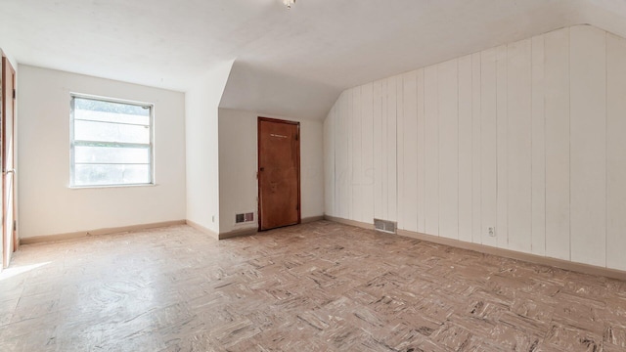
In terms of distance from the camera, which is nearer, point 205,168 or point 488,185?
point 488,185

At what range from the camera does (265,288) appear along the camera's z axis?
2469 mm

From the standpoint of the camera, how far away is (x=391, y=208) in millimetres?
4387

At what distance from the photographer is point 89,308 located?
7.05ft

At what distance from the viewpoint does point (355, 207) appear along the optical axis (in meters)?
4.98

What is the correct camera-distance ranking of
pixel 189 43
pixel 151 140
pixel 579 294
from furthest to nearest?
pixel 151 140, pixel 189 43, pixel 579 294

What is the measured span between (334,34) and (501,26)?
5.59ft

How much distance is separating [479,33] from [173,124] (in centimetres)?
499

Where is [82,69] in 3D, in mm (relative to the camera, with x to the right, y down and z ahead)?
(-3428, -1579, 4012)

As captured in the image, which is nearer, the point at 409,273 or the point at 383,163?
the point at 409,273

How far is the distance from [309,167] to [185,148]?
2.45 meters

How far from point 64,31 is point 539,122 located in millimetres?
5213

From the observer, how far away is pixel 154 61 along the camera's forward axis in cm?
365

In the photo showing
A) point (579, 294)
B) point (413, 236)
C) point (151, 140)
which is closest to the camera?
point (579, 294)

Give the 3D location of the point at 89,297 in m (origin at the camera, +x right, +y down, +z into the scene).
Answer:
(-1.93, 1.05, 2.33)

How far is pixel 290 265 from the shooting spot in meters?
3.05

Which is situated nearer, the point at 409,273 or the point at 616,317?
the point at 616,317

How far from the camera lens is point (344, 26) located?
107 inches

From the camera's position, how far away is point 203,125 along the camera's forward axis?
4555mm

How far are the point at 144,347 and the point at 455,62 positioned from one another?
14.3 feet

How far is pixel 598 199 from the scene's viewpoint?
8.78 ft

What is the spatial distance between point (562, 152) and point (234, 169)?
13.7 feet

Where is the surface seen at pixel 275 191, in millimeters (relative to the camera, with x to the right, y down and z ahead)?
(-679, 274, 4863)
